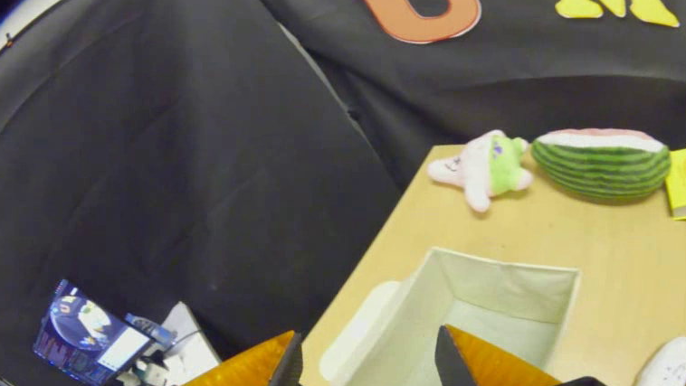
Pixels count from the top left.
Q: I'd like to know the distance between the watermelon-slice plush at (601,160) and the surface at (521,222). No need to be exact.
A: 22 centimeters.
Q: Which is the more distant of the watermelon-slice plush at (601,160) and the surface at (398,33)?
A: The surface at (398,33).
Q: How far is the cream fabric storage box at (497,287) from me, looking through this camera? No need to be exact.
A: 32 centimeters.
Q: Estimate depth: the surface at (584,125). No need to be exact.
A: 57 centimeters.
